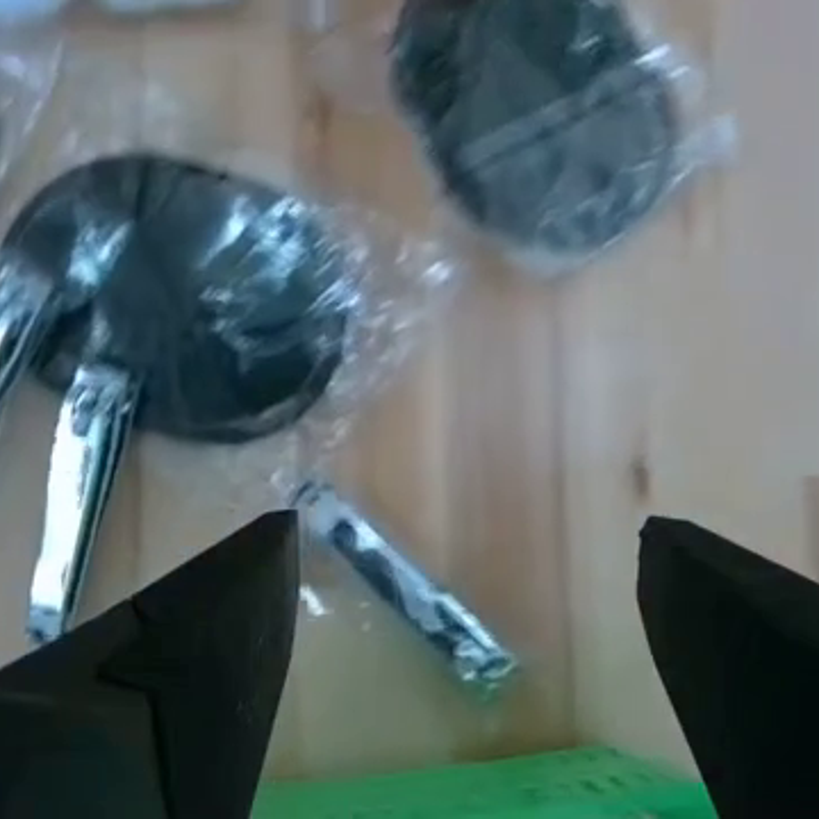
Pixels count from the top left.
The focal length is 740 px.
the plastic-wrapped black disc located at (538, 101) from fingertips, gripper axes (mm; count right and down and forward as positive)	[+30, -65, +136]
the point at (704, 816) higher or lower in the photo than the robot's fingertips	lower
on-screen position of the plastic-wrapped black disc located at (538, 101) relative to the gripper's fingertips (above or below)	above
